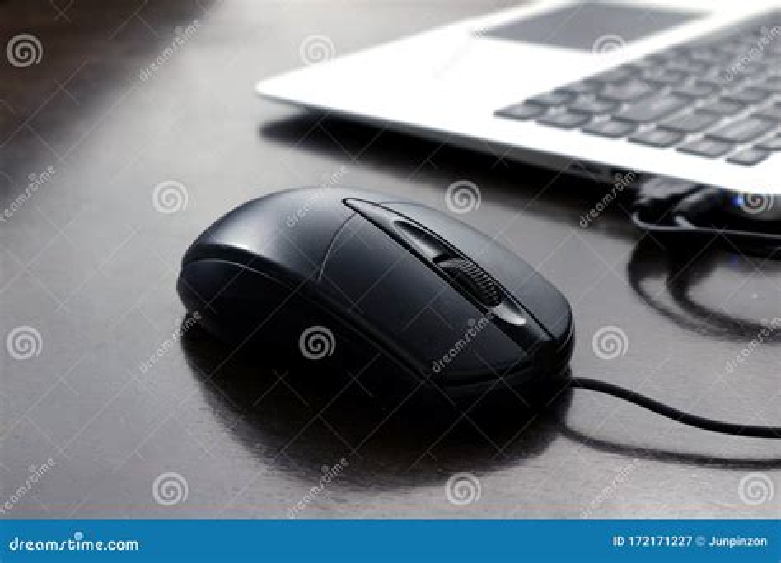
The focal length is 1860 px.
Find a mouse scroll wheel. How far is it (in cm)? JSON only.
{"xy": [472, 280], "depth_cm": 48.8}
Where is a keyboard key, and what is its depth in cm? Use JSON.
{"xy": [654, 109], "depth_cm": 63.9}
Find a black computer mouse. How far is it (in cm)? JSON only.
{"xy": [379, 293], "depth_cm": 47.7}
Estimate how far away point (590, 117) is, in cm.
63.6
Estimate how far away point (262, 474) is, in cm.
45.9
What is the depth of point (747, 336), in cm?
51.4
